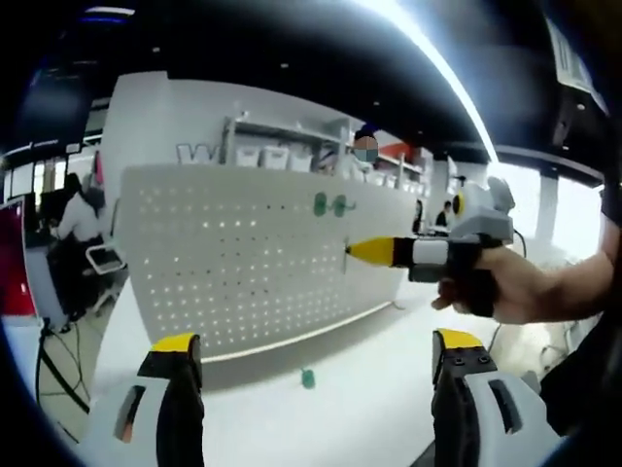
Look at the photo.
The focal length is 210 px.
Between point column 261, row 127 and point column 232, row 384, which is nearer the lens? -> point column 232, row 384
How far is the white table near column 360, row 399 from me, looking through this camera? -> 11.3 in
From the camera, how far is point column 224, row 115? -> 86.4 in
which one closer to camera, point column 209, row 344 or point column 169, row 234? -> point column 169, row 234
